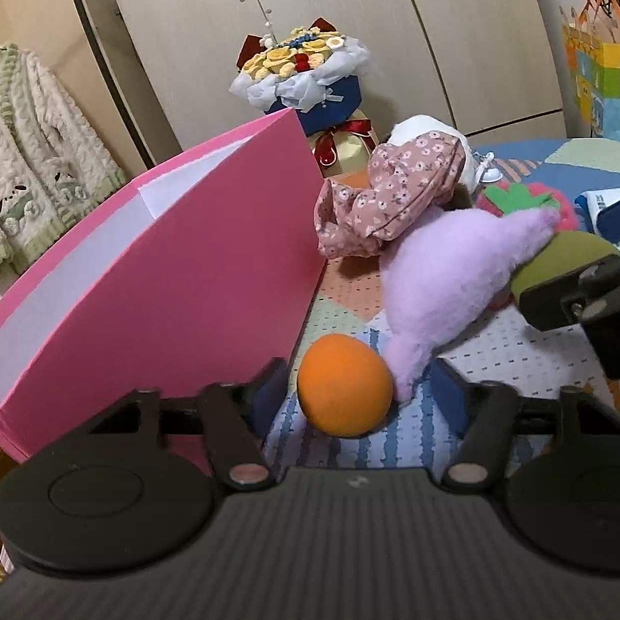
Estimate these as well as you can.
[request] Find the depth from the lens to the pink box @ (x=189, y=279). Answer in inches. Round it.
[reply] 5 inches
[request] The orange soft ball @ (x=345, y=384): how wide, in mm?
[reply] 40 millimetres
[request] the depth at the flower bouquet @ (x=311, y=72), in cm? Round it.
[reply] 58 centimetres
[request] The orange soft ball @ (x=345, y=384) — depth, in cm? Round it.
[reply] 14 centimetres
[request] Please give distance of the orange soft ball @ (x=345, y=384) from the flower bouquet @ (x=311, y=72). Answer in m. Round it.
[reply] 0.59 metres
